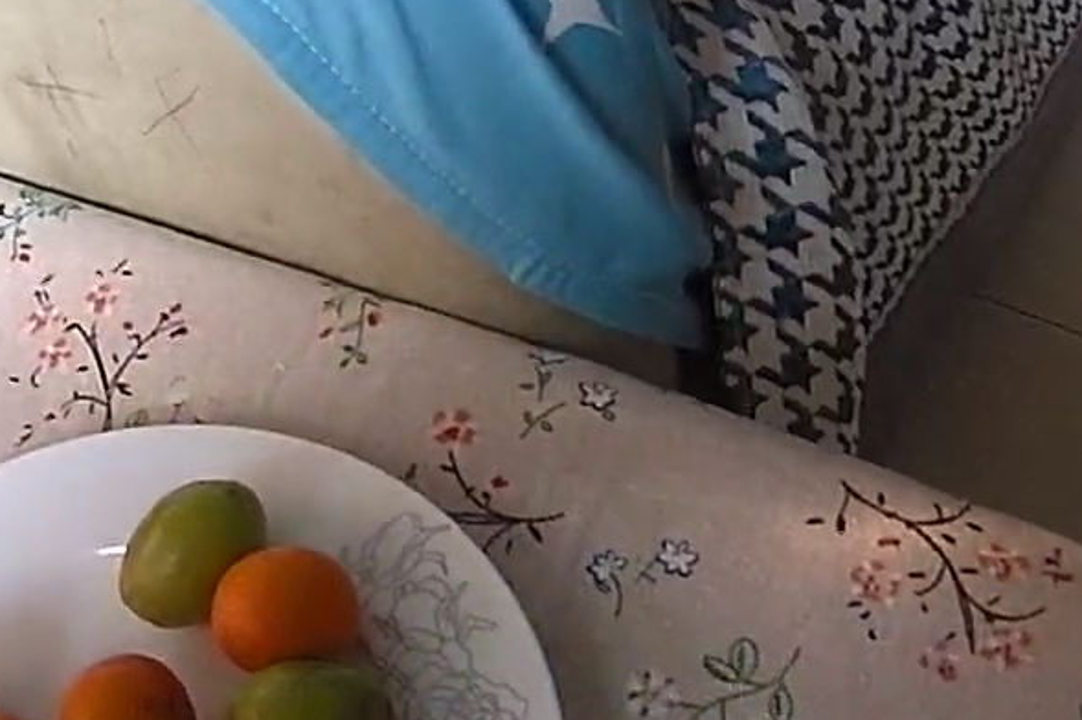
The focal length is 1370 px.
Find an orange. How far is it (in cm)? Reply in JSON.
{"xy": [285, 601], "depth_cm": 27.1}
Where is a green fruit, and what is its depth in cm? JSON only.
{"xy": [202, 526], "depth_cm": 28.7}
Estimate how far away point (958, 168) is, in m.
0.577
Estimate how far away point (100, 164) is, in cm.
39.7
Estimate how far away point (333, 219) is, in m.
0.346
